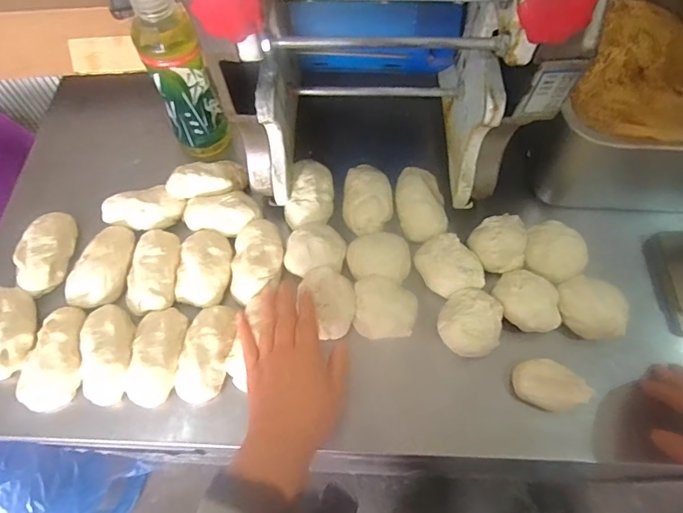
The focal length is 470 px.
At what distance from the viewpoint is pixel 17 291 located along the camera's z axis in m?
0.518

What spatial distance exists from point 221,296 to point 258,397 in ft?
0.511

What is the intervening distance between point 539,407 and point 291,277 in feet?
0.948

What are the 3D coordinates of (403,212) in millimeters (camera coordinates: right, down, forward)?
(75, -53, 565)

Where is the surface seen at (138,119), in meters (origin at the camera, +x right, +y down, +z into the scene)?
(-0.283, -0.190, 0.653)

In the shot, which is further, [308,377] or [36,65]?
[36,65]

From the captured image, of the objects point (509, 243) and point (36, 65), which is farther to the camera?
point (36, 65)

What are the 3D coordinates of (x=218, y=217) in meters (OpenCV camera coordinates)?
(-0.146, -0.046, 0.558)

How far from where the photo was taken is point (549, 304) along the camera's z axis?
1.653 ft

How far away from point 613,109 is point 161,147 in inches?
21.91

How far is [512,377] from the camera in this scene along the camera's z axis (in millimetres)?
476

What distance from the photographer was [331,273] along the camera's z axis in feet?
1.650

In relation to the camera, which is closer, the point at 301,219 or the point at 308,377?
the point at 308,377

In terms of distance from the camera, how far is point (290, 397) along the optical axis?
1.286 ft

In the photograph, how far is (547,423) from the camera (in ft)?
1.475

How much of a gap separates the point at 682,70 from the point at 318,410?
24.38 inches

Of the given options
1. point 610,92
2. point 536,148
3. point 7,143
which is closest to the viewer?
point 610,92

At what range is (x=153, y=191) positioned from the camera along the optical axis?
56.4 centimetres

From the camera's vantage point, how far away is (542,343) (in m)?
0.491

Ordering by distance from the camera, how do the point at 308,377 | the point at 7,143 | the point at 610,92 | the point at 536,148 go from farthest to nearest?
the point at 7,143
the point at 536,148
the point at 610,92
the point at 308,377

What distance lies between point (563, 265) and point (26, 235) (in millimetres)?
622

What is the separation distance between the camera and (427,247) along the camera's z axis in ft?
1.745

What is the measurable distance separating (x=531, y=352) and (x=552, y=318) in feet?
0.148
